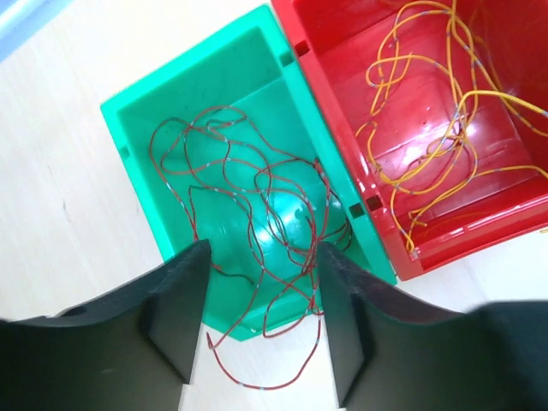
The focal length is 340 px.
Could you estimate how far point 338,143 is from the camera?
17.2 cm

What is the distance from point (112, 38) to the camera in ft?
0.962

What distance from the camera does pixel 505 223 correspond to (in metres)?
0.182

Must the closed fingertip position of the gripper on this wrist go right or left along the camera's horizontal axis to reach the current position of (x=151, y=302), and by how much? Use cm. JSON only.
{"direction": "left", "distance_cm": 2.5}

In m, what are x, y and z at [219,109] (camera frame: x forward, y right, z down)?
(0.259, -0.044, -0.078)

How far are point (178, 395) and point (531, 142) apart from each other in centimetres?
23.8

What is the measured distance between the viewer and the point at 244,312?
0.220 metres

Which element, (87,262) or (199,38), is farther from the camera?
(87,262)

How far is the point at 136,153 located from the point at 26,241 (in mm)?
215

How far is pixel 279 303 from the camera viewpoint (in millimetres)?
219

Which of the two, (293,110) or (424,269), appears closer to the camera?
(424,269)

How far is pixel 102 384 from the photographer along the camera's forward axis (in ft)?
0.203

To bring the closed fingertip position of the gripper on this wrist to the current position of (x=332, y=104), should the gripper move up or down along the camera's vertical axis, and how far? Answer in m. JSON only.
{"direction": "up", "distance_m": 0.070}

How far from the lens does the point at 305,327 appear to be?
263mm

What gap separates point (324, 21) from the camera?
203mm

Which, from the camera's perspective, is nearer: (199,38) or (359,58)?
(359,58)

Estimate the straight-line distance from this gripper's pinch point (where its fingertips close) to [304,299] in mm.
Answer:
80

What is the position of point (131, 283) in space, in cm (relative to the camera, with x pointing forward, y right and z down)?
(9.6, -4.2, 2.1)

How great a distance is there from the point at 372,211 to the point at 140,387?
0.129 meters

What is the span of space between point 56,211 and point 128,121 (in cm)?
17.1

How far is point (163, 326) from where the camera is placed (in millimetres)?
89

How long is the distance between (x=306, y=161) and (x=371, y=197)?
89mm

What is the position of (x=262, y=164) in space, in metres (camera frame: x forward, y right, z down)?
(0.259, -0.011, -0.035)

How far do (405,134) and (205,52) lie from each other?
14.2 centimetres

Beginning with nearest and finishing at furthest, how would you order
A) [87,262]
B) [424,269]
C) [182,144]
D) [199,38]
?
[424,269] < [182,144] < [199,38] < [87,262]

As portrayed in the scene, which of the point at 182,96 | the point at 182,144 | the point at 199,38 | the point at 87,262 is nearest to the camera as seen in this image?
the point at 182,96

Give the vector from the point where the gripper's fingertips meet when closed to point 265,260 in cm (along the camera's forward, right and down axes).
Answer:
(11.5, -0.3, 2.3)
